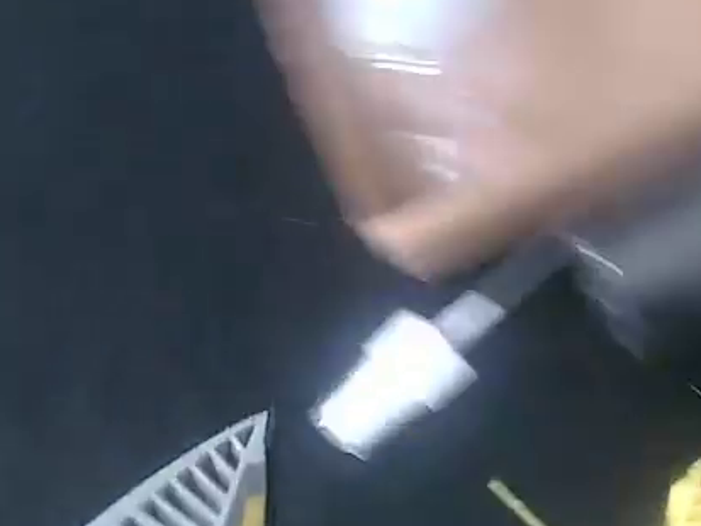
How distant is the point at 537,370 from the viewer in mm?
230

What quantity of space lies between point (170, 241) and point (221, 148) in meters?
0.037

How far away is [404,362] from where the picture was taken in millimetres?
238

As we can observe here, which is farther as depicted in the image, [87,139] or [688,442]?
[87,139]

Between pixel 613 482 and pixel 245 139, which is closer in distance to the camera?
pixel 613 482

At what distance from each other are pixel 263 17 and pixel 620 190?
137 millimetres

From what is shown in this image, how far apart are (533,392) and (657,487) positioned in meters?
0.043

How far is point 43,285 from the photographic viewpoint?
0.919 feet

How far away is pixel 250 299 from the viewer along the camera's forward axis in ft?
0.846

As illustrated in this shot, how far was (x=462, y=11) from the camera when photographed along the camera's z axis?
25.3cm

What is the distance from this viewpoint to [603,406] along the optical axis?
0.734ft

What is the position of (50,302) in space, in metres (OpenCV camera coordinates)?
(-0.108, 0.014, 0.278)

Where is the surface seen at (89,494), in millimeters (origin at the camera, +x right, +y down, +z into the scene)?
(-90, 80, 261)

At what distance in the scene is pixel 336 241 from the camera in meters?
0.254

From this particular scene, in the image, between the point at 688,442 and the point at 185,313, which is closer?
the point at 688,442

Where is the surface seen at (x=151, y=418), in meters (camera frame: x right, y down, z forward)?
(-0.068, 0.053, 0.260)

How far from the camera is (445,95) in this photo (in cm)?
24.9

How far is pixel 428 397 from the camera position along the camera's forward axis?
23.5 cm

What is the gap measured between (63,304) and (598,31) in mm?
201

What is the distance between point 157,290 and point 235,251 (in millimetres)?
31

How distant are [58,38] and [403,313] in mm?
171
